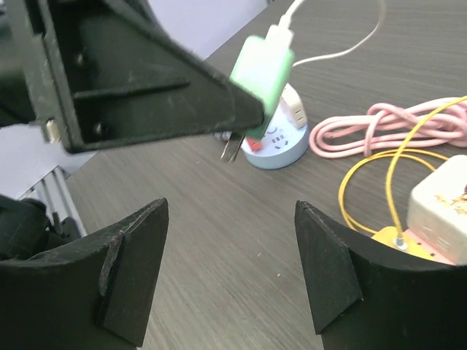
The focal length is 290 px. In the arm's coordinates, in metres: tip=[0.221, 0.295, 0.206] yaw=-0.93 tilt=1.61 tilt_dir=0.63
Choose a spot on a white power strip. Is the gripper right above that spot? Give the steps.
White power strip: at (436, 216)
Where the gripper would land: (307, 312)
Offset right in the image ≈ 0.118 m
Offset up in the image ≈ 0.031 m
Image right, in the arm's axes = (cos(yaw), sin(yaw)) = (cos(-0.93), sin(-0.93)) = (0.598, -0.802)
Image up, in the arm's axes = (-sin(yaw), cos(yaw)) = (0.802, 0.598)
Move = offset right × image right + offset up × image up = 0.118 × (0.598, -0.802) + 0.031 × (0.802, 0.598) = (0.095, -0.076) m
Target = tip + move = (0.221, 0.295) + (0.095, -0.076) = (0.316, 0.219) m
Distance to move = √(0.095² + (-0.076)²) = 0.122 m
Lined up (within 0.02 m)? 0.122 ≥ 0.02, so no
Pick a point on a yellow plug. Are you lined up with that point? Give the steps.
Yellow plug: at (387, 236)
Where the gripper would land: (307, 312)
Offset right in the image ≈ 0.083 m
Offset up in the image ≈ 0.028 m
Image right, in the arm's axes = (cos(yaw), sin(yaw)) = (cos(-0.93), sin(-0.93)) = (0.598, -0.802)
Image up, in the arm's axes = (-sin(yaw), cos(yaw)) = (0.802, 0.598)
Move = offset right × image right + offset up × image up = 0.083 × (0.598, -0.802) + 0.028 × (0.802, 0.598) = (0.072, -0.050) m
Target = tip + move = (0.221, 0.295) + (0.072, -0.050) = (0.293, 0.245) m
Distance to move = √(0.072² + (-0.050)²) = 0.088 m
Lined up (within 0.02 m)? 0.088 ≥ 0.02, so no
